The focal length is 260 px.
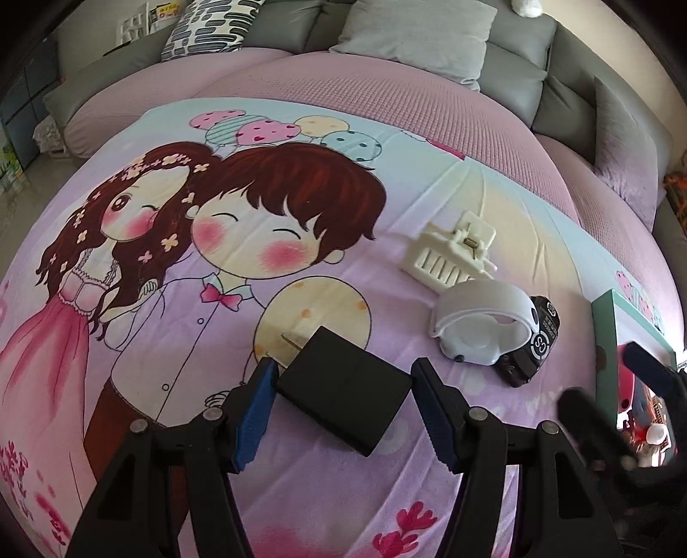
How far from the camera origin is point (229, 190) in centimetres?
17.3

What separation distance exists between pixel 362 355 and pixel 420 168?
0.632 feet

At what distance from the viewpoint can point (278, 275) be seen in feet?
0.49

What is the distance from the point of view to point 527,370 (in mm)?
125

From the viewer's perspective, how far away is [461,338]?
13.6 cm

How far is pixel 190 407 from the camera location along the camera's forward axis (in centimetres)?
11.1

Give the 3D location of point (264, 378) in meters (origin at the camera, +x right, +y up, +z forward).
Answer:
(-0.030, -0.032, 0.096)

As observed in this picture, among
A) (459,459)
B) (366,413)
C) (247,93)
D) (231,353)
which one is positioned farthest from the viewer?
(247,93)

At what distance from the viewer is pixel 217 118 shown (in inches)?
8.93

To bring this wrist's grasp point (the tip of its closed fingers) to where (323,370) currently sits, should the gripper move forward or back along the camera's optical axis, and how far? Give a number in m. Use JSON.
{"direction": "back", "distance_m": 0.026}

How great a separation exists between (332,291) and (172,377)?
10.3cm

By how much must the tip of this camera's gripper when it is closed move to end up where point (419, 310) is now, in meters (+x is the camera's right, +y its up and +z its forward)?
(0.046, 0.026, 0.022)

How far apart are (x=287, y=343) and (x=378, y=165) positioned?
0.17m

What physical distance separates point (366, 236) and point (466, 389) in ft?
0.38

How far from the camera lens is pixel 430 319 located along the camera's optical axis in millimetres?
147

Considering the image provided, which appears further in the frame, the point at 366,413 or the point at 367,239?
the point at 367,239

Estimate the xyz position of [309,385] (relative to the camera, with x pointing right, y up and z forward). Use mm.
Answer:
(-13, -35, 100)

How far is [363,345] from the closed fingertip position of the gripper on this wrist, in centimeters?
1.7

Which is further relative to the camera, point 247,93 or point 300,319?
point 247,93

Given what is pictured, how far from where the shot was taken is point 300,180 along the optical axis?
0.19 metres

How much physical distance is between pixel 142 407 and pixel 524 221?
33.7 cm

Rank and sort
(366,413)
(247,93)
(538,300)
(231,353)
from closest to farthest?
(366,413) < (231,353) < (538,300) < (247,93)

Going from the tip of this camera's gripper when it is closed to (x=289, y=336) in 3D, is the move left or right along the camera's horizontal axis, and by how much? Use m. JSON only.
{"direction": "left", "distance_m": 0.028}

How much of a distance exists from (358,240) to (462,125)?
0.32 meters

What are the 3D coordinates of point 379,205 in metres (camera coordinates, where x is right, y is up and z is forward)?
(0.027, 0.066, 0.184)

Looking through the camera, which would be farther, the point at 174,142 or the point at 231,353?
the point at 174,142

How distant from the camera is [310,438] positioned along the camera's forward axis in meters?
0.11
